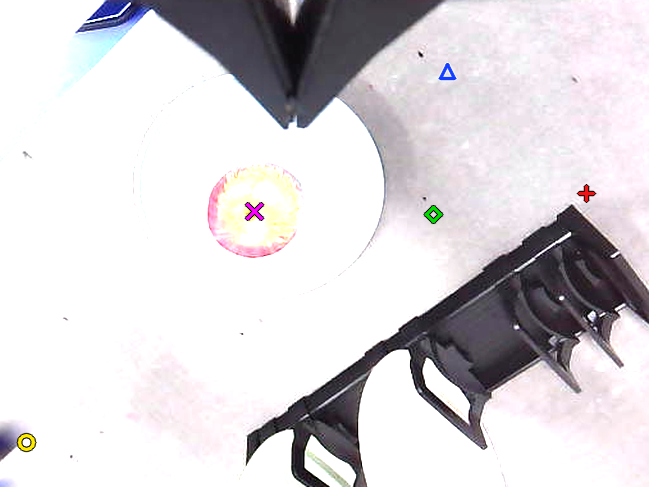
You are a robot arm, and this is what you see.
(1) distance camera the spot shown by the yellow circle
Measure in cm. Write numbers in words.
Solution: Sixty-one centimetres
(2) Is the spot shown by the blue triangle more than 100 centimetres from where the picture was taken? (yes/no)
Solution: No
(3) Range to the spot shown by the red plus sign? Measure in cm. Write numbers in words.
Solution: Fifty-two centimetres
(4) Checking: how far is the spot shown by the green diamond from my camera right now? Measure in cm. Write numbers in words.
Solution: Fifty-two centimetres
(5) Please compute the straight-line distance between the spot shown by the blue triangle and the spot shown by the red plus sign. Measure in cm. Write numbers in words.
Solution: Seventeen centimetres
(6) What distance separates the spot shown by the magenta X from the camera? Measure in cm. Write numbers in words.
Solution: Forty-six centimetres
